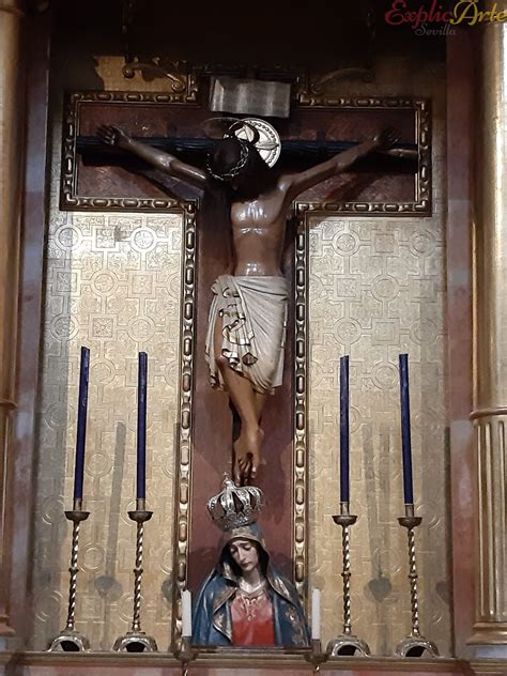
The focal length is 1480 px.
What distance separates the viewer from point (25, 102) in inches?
205

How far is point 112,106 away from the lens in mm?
5562

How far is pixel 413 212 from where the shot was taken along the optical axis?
5.49 metres

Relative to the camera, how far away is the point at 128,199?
5.47 metres

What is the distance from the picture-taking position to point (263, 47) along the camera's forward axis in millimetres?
5629

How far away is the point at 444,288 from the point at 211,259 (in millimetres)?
865

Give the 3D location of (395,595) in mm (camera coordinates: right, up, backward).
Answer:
(495, -898, -5160)

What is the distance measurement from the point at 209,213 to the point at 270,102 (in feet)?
1.54

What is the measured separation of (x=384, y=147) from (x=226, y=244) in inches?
26.8

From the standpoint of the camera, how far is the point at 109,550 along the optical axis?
5.19 m

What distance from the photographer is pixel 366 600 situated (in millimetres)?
5152

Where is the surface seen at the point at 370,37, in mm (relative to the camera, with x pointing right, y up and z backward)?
(442, 1133, -5582)

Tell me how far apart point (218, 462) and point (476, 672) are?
4.00 ft

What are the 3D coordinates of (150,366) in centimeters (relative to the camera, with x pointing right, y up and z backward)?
(-37, -10, -535)

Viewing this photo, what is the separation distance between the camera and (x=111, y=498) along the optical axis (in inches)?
206

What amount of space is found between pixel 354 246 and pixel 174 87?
0.91 meters

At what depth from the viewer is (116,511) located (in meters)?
5.22

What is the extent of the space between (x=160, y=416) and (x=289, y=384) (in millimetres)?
477
